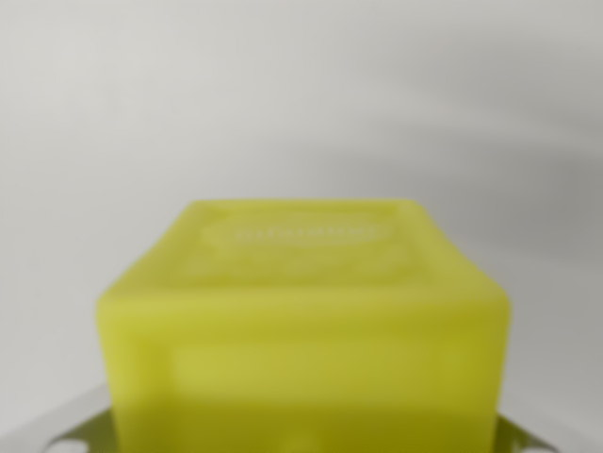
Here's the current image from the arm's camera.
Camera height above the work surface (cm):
35
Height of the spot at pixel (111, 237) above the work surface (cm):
0
